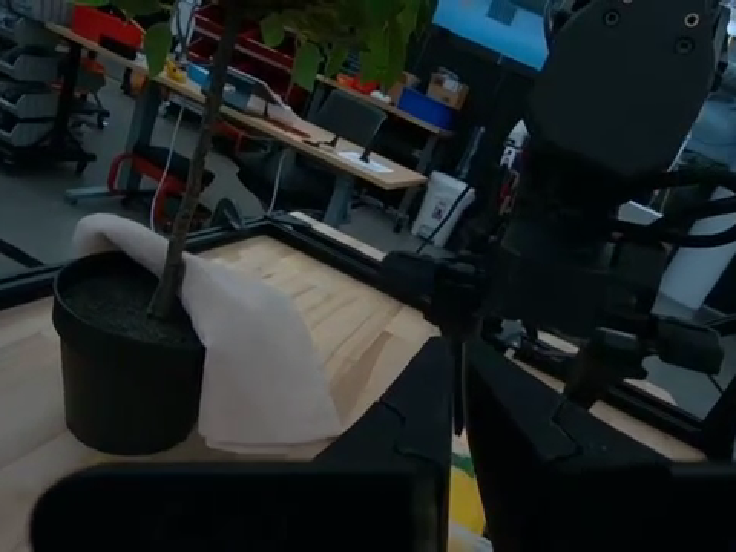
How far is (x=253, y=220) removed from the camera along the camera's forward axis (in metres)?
0.85

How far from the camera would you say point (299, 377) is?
36.3 cm

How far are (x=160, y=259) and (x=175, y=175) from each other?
3.27 metres

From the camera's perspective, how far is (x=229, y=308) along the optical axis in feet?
1.14

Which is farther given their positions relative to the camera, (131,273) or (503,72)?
(503,72)

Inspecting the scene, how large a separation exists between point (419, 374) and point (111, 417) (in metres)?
0.31

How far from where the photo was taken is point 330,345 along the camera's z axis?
0.60m

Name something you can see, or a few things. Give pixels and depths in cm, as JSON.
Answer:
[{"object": "black round plant pot", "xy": [126, 368], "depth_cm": 30.8}]

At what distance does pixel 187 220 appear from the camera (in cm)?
34.2

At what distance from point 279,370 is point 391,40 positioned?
226 mm

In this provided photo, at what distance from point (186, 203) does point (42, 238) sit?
2.81 m

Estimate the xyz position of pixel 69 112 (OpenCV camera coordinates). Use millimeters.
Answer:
(-2031, -1117, 3574)

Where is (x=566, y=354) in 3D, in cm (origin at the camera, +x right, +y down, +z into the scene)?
(32.8, 13.1, 79.2)

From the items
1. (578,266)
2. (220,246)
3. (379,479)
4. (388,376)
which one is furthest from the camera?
(220,246)

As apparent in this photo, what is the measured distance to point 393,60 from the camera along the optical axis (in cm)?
30.5

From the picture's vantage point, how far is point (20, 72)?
127.20 inches

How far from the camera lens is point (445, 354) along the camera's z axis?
0.10 meters

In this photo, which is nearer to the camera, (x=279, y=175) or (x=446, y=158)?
(x=279, y=175)
